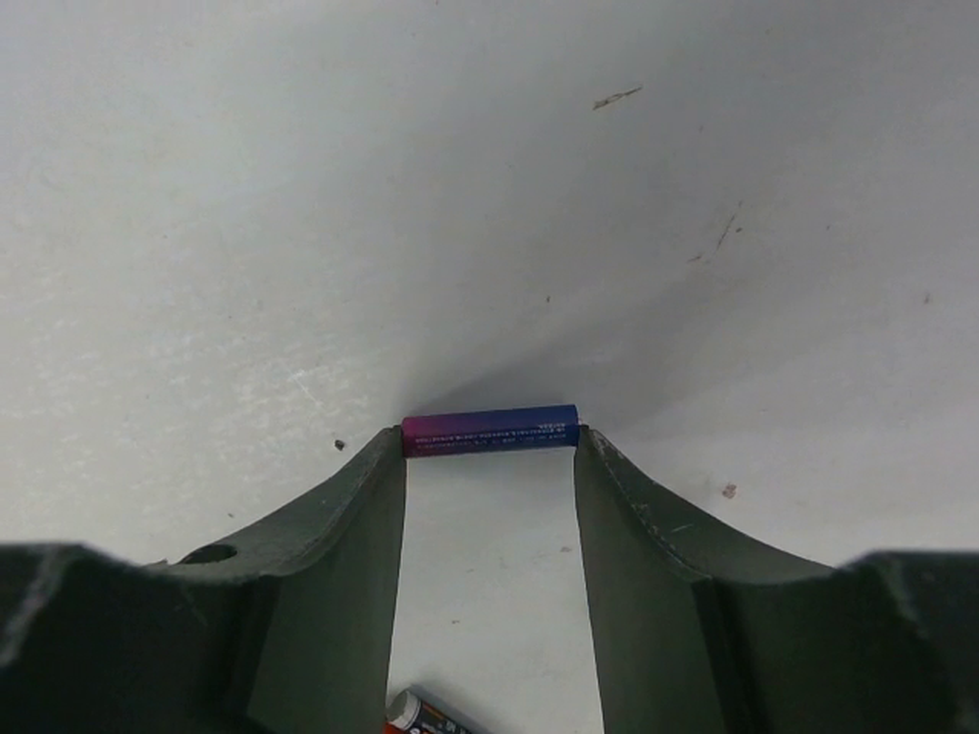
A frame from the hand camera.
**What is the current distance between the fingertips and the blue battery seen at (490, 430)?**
6 mm.

